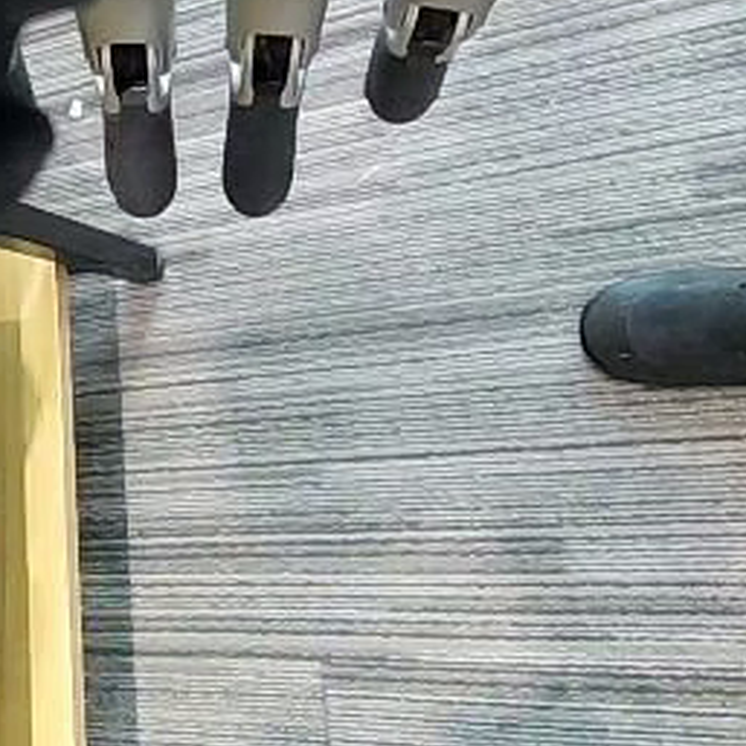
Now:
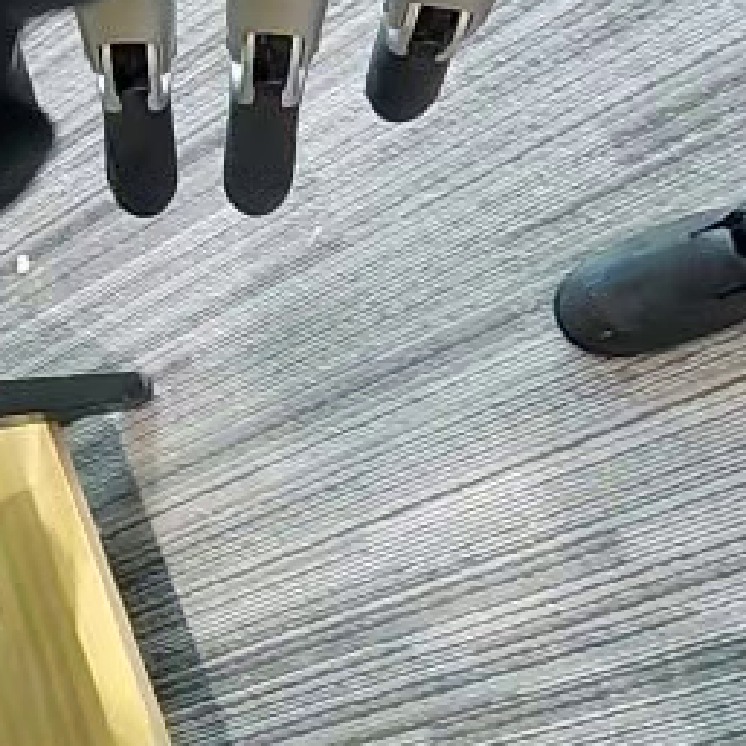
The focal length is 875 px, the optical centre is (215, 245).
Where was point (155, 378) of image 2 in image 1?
[169, 261]
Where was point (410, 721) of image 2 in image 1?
[306, 651]
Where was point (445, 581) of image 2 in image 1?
[383, 536]
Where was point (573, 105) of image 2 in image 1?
[671, 123]
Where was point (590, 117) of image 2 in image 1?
[683, 141]
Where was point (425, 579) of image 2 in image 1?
[365, 528]
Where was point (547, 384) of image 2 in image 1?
[546, 384]
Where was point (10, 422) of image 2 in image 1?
[21, 249]
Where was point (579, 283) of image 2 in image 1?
[614, 298]
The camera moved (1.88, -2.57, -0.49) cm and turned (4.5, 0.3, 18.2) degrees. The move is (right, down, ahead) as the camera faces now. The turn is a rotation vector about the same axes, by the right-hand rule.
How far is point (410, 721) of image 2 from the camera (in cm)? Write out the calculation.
In image 1: (306, 651)
Lens distortion: small
Corrected for the turn = (306, 651) rotated by (-4.5, -0.3, -18.2) degrees = (443, 685)
Disparity in y = 685 - 721 = -36 px
Pixels from centre = 685 - 245 = 440 px
Depth = (focal length * move down - pixels from centre * move ahead) / disparity = (875 * (-2.57) - 440 * (-0.49)) / (-36) = (-2248.75 - (-215.6)) / (-36) = -2033.15 / (-36) = 56.5 cm
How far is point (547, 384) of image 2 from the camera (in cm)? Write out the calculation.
In image 1: (546, 384)
Lens distortion: small
Corrected for the turn = (546, 384) rotated by (-4.5, -0.3, -18.2) degrees = (582, 342)
Disparity in y = 342 - 384 = -42 px
Pixels from centre = 342 - 245 = 97 px
Depth = (focal length * move down - pixels from centre * move ahead) / disparity = (875 * (-2.57) - 97 * (-0.49)) / (-42) = (-2248.75 - (-47.53)) / (-42) = -2201.22 / (-42) = 52.4 cm
